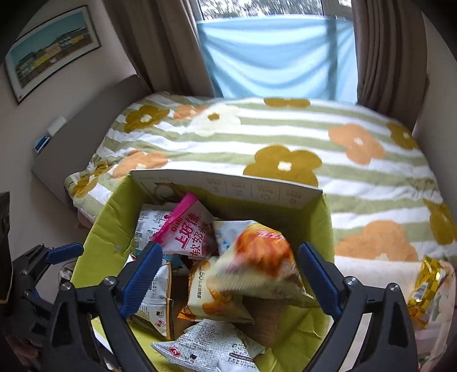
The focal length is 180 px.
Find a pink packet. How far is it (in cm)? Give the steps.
Pixel: (188, 229)
Endpoints: (169, 215), (212, 252)
Size in pixels = √((212 − 169)² + (252 − 215)²) = 57 px
True size ≈ 7.7 cm
Depth = focal length × true size / size in pixels = 180 × 7.7 / 57 = 24.3 cm
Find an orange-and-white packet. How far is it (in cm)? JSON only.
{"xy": [211, 298], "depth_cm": 19.0}
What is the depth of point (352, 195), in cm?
47.6
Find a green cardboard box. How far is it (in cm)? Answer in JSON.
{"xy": [228, 185], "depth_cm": 22.7}
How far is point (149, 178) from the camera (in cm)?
27.1
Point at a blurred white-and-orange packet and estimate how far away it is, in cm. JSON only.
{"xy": [257, 263], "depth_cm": 14.4}
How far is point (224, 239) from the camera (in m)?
0.200
